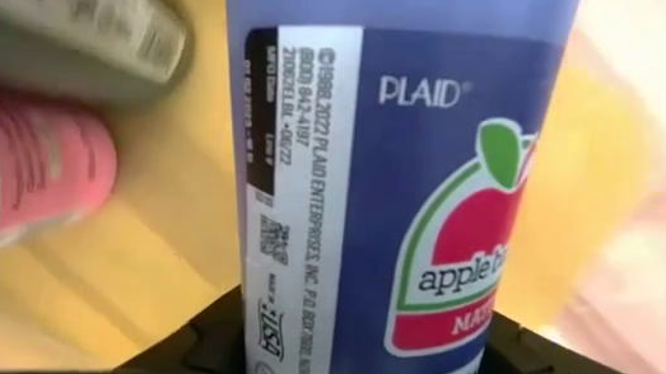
Prompt: Suppose the purple paint bottle seen at (406,206) stays put and the pink bottle seen at (5,167) is blown away from it. Would the pink bottle seen at (5,167) drift to the right in the photo?
Response: No

Prompt: In a Ken Burns effect going from the purple paint bottle seen at (406,206) to the pink bottle seen at (5,167), does the view drift left or right?
Response: Left

